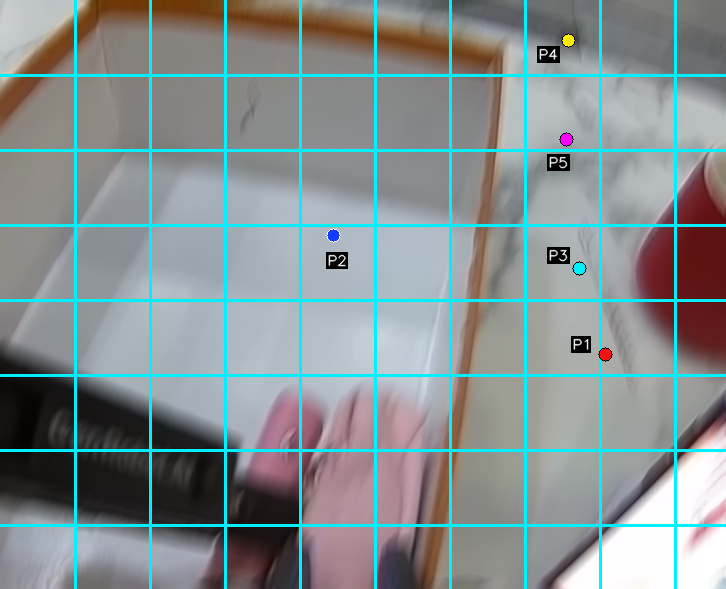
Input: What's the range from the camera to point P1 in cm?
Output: 33.2 cm.
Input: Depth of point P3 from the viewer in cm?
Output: 36.9 cm.
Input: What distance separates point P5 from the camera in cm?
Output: 44.8 cm.
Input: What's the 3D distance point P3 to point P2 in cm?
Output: 14.0 cm.
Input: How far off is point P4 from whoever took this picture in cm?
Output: 132.4 cm.
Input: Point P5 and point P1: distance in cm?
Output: 18.4 cm.
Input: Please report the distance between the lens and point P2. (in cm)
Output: 36.2 cm.
